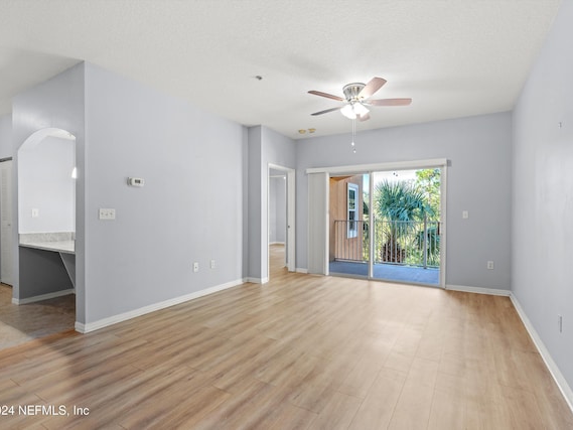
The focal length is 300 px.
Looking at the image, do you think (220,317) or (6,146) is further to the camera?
(6,146)

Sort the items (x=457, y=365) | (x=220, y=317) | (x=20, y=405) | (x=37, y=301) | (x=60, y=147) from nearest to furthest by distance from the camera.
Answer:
(x=20, y=405)
(x=457, y=365)
(x=220, y=317)
(x=37, y=301)
(x=60, y=147)

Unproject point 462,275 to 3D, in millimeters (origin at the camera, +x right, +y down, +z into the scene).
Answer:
(2830, 972, 4700)

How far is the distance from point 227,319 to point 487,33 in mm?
3800

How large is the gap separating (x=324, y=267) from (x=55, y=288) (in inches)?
172

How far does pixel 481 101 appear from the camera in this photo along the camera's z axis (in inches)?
158

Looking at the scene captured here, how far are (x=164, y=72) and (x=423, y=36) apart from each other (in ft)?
8.76

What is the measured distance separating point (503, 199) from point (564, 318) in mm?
2882

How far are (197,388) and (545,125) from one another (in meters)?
3.52

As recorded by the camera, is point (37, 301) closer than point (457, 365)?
No

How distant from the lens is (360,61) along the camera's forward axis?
120 inches

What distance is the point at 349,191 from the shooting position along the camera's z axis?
776 cm

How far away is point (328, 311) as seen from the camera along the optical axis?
3.77 m

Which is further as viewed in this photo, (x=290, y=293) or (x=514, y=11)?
(x=290, y=293)

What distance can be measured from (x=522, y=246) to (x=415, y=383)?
242cm

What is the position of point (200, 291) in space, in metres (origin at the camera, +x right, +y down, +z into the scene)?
(-1.25, 1.13, 4.50)

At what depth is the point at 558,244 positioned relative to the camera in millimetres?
2125

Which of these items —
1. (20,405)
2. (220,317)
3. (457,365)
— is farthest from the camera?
(220,317)

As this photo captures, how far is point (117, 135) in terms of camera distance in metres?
3.46

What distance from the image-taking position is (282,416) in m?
1.84

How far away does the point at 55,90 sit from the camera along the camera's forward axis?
351 centimetres

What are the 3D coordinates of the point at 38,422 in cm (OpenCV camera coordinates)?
(-146, 122, 184)

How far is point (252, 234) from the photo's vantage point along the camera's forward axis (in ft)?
17.7
